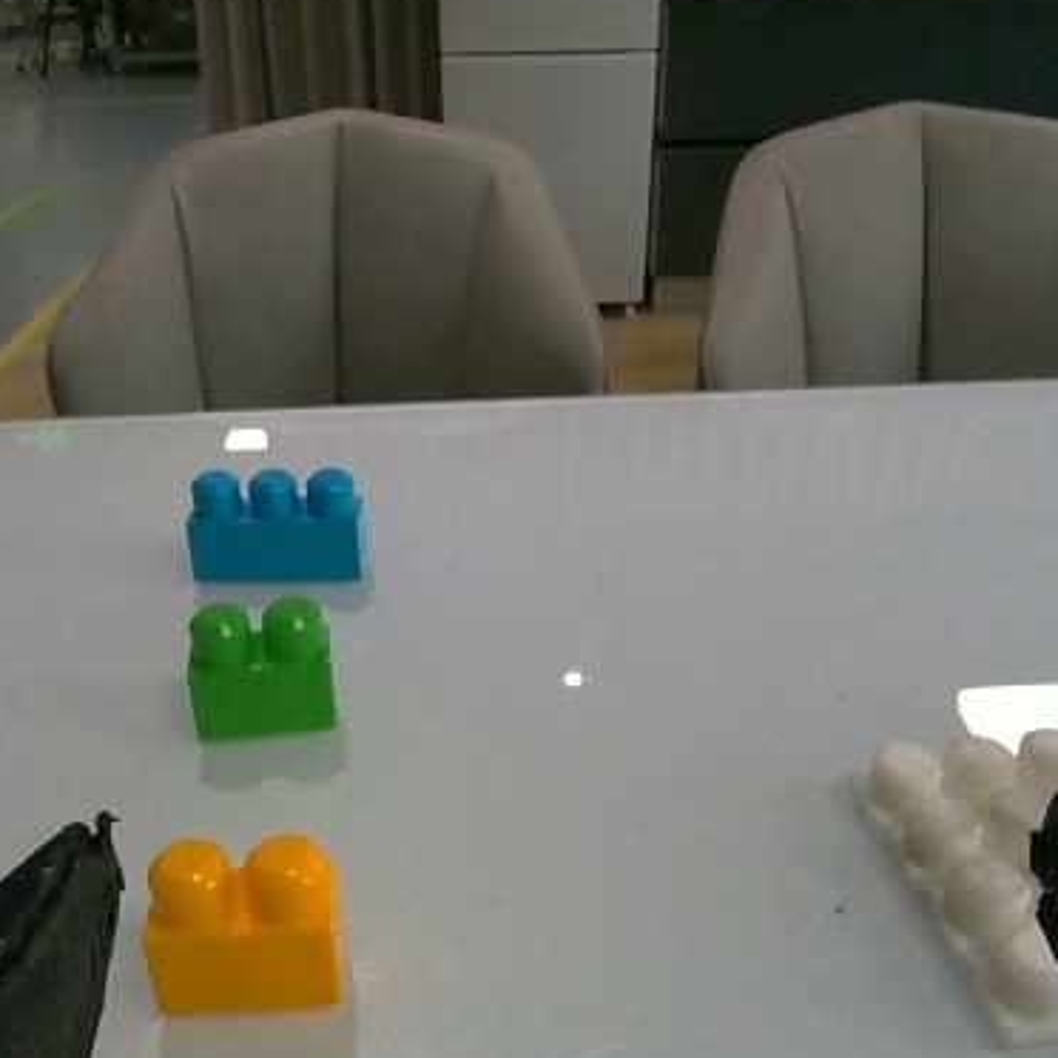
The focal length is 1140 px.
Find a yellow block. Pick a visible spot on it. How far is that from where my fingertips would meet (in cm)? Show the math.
Where the fingertips would meet: at (543, 804), depth ≈ 10.2 cm
Yellow block: at (240, 922), depth ≈ 36.8 cm
Ahead = object depth - fingertip depth = 36.8 - 10.2 = 26.6 cm
Right of the fingertips ≈ -7.5 cm
Down from the fingertips ≈ 9.5 cm
Straight-line distance = sqrt(ahead^2 + right^2 + down^2) = sqrt(26.6^2 + (-7.5)^2 + 9.5^2) = 29.2 cm
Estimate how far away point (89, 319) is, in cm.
97.3
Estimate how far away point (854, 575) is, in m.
0.63
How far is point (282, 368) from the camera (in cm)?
106.1
